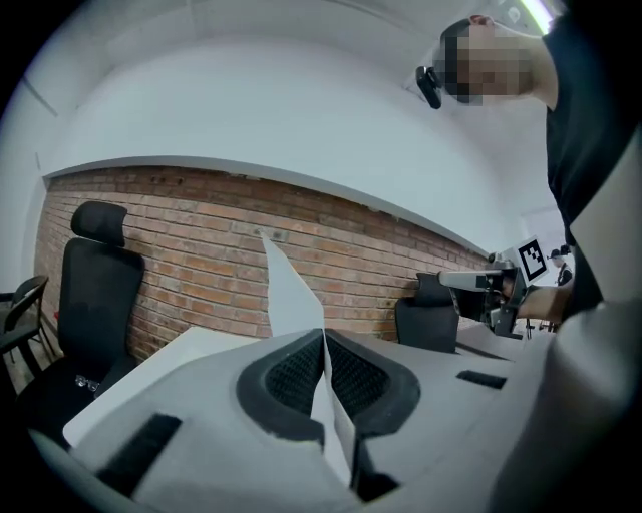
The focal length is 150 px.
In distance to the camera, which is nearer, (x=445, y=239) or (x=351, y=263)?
(x=351, y=263)

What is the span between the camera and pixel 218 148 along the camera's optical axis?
45.2 cm

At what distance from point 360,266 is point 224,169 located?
75.4 cm

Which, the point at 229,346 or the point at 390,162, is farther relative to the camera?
the point at 390,162

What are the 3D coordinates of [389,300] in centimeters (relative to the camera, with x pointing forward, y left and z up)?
(74.5, -36.9, -24.1)

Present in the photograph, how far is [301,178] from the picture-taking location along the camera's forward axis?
561 millimetres

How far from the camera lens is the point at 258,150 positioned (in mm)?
492

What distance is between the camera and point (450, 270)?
2.978ft

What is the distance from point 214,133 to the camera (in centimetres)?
44.9

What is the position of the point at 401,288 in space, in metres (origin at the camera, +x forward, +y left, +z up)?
(0.771, -0.453, -0.184)

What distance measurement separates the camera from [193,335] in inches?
17.36

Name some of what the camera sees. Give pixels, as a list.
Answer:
- paper (286,290)

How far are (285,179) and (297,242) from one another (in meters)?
0.273

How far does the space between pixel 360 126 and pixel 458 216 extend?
0.837 metres

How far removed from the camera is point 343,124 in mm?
604

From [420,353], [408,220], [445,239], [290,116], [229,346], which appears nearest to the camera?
[420,353]

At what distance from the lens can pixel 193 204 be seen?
1.779 feet

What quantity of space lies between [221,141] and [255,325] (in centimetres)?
77.0
